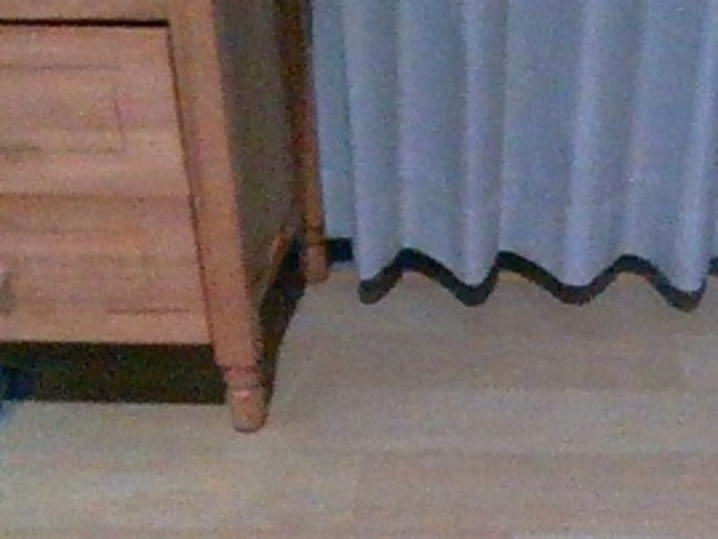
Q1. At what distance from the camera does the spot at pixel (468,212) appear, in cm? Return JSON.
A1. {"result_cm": 129.6}

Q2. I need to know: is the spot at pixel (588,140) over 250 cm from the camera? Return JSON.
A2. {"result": false}

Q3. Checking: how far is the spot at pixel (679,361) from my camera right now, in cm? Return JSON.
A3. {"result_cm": 119.7}

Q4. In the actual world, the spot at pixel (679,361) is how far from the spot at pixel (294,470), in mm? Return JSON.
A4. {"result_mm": 467}

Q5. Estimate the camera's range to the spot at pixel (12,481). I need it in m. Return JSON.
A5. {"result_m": 1.061}

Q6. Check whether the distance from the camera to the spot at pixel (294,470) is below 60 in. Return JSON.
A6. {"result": true}

